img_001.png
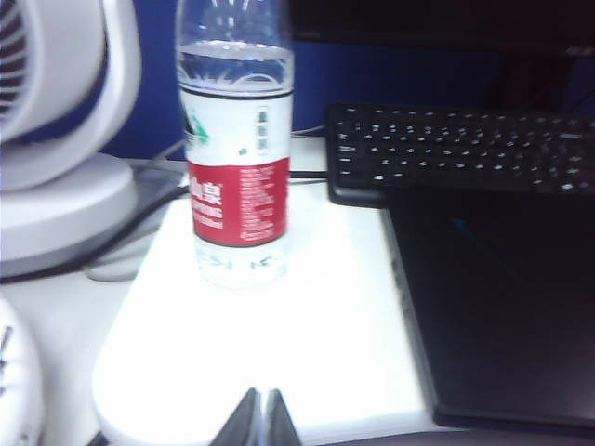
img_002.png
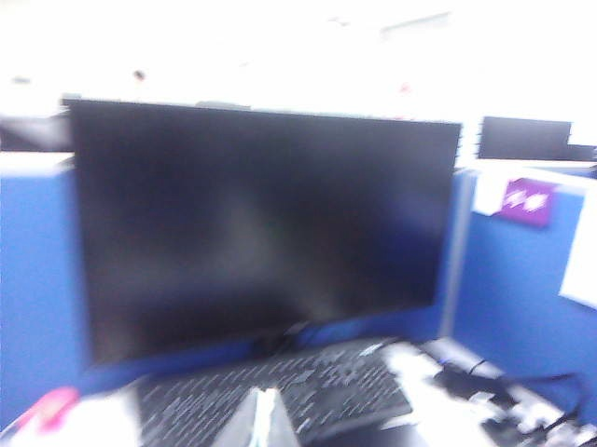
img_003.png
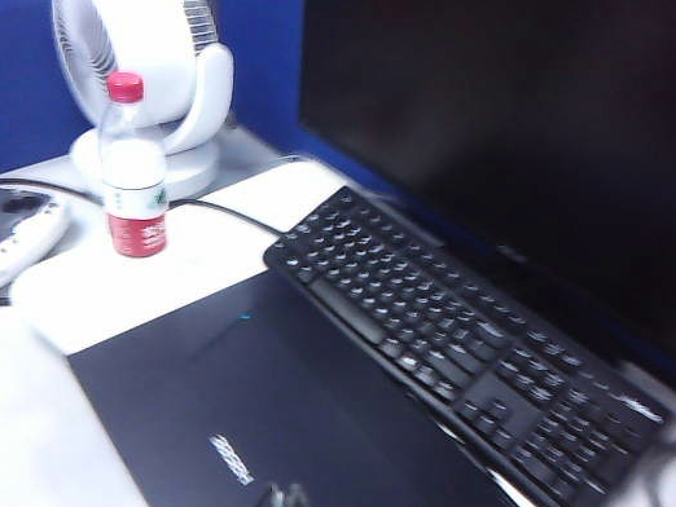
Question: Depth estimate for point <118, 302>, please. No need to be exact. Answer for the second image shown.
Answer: 560 millimeters

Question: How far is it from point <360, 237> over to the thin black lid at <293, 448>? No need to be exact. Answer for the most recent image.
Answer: 274 millimeters

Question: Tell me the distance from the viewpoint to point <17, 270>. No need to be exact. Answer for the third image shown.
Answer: 680 millimeters

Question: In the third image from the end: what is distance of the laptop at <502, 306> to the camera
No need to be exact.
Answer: 237 millimeters

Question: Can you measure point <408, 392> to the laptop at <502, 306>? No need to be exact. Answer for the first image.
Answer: 77 millimeters

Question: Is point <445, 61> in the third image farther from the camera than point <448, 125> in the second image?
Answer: nope

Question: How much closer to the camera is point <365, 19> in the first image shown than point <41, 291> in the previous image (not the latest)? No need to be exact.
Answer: 213 millimeters

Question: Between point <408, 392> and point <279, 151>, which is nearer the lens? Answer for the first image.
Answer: point <408, 392>

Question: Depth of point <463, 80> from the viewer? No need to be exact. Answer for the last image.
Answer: 516 millimeters

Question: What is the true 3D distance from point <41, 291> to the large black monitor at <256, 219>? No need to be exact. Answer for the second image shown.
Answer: 334 millimeters

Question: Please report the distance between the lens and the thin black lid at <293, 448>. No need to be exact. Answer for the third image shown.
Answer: 500 millimeters

